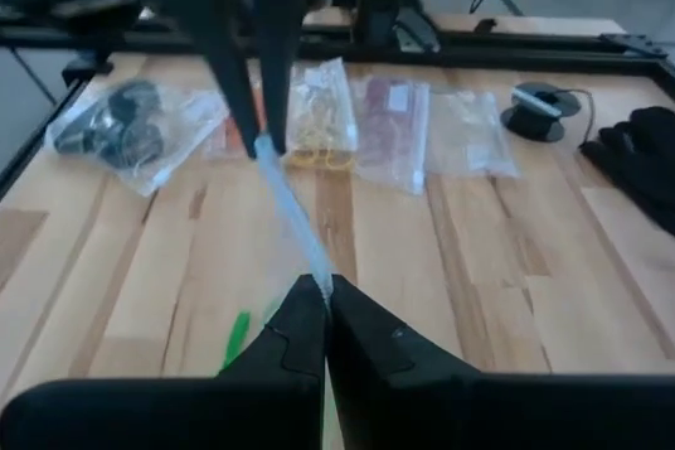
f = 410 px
[request] what is distance of the black spool seen at (535, 100) to the camera
Give it in centimeters. No need to be exact. Spell it out.
[reply] forty-four centimetres
[request] need to line the fingers up with the black spool seen at (535, 100), which way, left or right?
[reply] right
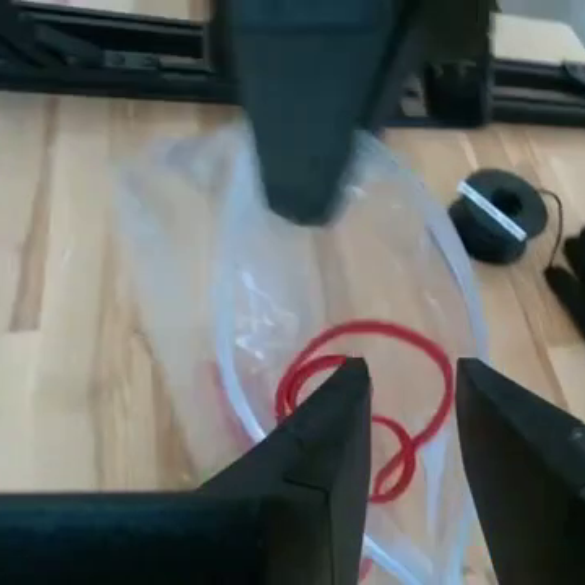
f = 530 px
[request] what is distance of the small black roll seen at (494, 212) to the camera
Give it in centimeters. No need to be exact. Spell it out.
[reply] thirty-eight centimetres
[request] need to line the fingers up with the small black roll seen at (494, 212), which way, left or right?
[reply] right
